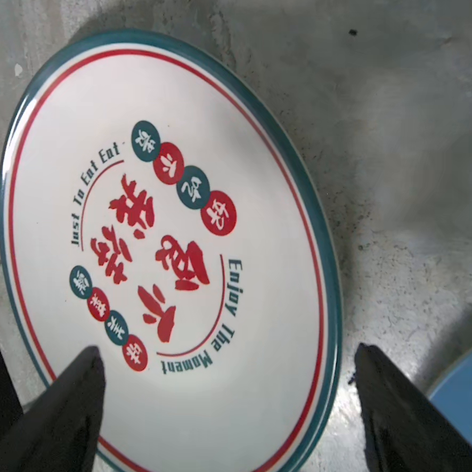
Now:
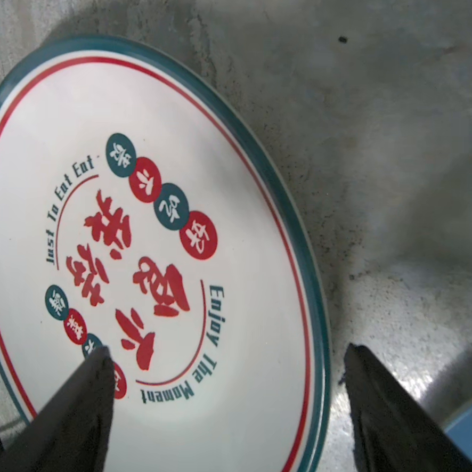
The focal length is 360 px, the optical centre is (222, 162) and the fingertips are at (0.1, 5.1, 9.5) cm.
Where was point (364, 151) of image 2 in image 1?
[371, 131]
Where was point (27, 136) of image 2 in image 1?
[57, 125]
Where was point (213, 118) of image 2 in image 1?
[236, 101]
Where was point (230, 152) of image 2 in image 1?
[252, 133]
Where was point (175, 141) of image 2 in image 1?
[198, 126]
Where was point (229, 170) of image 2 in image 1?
[249, 150]
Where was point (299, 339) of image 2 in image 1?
[313, 306]
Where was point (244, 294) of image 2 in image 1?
[262, 266]
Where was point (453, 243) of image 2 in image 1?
[452, 213]
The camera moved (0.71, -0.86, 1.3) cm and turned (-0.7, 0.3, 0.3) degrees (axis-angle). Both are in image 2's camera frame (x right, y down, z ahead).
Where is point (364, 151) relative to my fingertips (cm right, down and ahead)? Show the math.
Match in image 1: (371, 131)
Lens distortion: small, but non-square pixels can throw off triangulation
Depth ≈ 11.4 cm
Right of the camera = (x - centre x) × depth / focal length = (364 - 222) × 11.4 / 360 = 4.5 cm
Down from the camera = (y - centre y) × depth / focal length = (151 - 162) × 11.4 / 360 = -0.3 cm
Offset = (right, down, depth) - fingertips = (4.5, -0.3, 11.4) - (0.1, 5.1, 9.5) = (4.4, -5.4, 1.9) cm
Would closing now pinch that exact spot? no
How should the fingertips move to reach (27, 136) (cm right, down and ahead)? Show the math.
Match in image 1: (57, 125)
Lens distortion: small
Corrected for the turn = (57, 125) rotated by (0.7, -0.3, -0.3) degrees = (54, 121)
Disparity in x = 54 - 27 = 27 px
Pixels from centre = 54 - 222 = -168 px
Depth = (focal length × move right - pixels from centre × move ahead) / disparity = (360 × 0.71 - (-168) × 1.3) / 27 = (255.6 - (-218.4)) / 27 = 474 / 27 = 17.6 cm
Right of the camera = (x - centre x) × depth / focal length = (27 - 222) × 17.6 / 360 = -9.5 cm
Down from the camera = (y - centre y) × depth / focal length = (136 - 162) × 17.6 / 360 = -1.3 cm
Offset = (right, down, depth) - fingertips = (-9.5, -1.3, 17.6) - (0.1, 5.1, 9.5) = (-9.6, -6.4, 8.1) cm
Would closing now pinch that exact spot? no
